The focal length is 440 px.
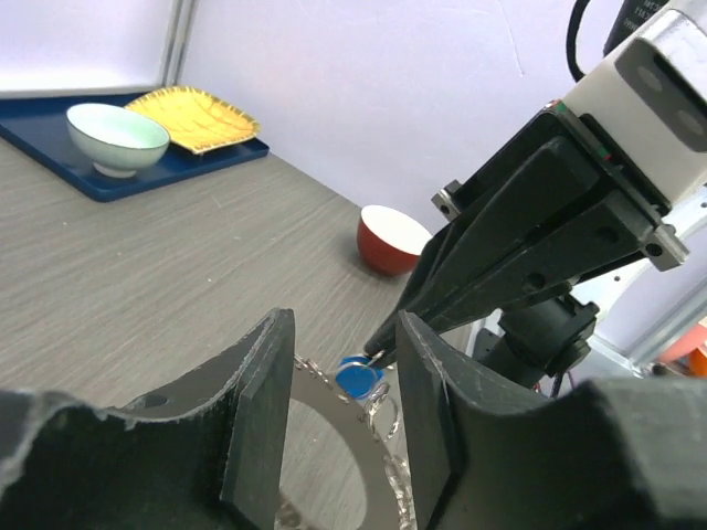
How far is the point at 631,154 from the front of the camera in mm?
153

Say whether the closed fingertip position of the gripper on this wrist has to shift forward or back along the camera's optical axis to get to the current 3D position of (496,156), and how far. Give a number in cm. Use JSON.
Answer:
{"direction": "forward", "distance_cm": 4.1}

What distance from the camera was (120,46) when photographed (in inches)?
29.09

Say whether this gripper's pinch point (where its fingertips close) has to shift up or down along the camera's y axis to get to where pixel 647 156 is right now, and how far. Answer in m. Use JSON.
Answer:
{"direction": "up", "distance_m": 0.057}

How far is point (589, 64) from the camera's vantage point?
57.9cm

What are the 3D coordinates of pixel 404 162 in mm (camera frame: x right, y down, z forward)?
(87, -180, 749)

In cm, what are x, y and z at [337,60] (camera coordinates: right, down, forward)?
(-2.9, -34.9, 72.7)

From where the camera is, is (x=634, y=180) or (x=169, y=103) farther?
(x=169, y=103)

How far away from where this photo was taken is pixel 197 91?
0.77m

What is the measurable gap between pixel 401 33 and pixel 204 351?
569 millimetres

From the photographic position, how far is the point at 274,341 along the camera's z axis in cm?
11.4

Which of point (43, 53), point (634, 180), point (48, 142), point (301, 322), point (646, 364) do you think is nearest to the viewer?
point (634, 180)

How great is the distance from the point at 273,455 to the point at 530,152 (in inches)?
5.77

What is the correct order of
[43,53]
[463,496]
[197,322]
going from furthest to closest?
[43,53] > [197,322] > [463,496]

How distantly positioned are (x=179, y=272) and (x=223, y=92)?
51.4 centimetres

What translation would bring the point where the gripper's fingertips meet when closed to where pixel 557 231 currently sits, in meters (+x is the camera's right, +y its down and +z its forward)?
(0.080, -0.032, 0.014)

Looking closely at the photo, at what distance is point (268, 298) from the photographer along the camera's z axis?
478 millimetres

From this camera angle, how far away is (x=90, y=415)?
0.132 ft

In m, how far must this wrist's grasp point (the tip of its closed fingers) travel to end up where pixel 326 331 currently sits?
0.33

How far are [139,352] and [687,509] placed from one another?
1.268 ft

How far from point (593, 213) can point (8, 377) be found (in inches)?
14.47

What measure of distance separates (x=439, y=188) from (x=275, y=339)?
66.7 cm

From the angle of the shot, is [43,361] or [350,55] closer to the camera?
[43,361]

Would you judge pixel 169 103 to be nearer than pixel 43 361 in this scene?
No

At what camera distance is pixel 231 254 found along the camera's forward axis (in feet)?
1.68

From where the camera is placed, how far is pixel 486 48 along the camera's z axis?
2.103 ft

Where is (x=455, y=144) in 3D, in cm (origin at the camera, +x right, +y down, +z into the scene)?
(16.5, -20.1, 70.7)
